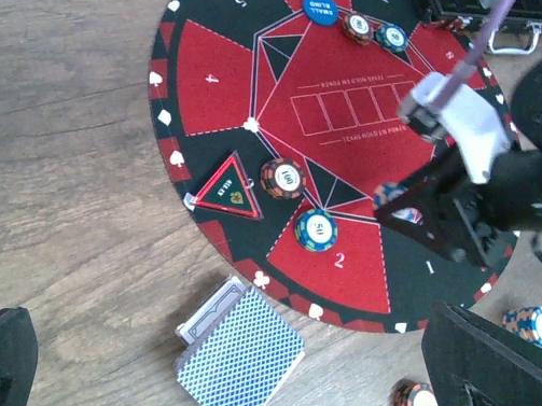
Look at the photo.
from the fingertips, is the triangular marker near (226, 193) under 0.18 m away -> Nope
